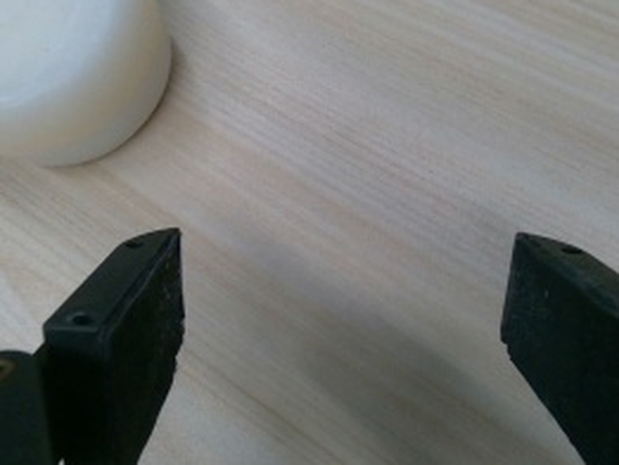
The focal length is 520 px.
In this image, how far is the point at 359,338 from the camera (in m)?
0.130

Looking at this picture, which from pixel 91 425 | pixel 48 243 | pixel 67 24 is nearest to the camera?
pixel 91 425

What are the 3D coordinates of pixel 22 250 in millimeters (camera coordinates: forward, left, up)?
(144, 82, -5)

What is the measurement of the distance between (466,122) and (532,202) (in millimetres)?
28

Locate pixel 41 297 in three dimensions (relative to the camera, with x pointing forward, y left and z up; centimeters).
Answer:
(14.0, 7.4, -1.8)

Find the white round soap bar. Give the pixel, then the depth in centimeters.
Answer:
(34, 41), 12.0 centimeters

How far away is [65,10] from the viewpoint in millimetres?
122

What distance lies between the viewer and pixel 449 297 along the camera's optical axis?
13.0cm

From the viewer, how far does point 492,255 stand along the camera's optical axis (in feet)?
0.432

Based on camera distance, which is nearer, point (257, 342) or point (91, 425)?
point (91, 425)

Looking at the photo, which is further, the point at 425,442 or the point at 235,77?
the point at 235,77

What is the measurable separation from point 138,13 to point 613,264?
133mm

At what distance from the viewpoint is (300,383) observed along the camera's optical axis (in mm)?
128

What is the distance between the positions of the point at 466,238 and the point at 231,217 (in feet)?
0.204

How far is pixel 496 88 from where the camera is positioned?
0.143 metres

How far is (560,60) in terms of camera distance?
0.469ft

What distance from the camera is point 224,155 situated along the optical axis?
14.6 centimetres

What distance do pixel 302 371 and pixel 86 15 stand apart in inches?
4.00

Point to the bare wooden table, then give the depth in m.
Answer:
(456,96), 0.143 m
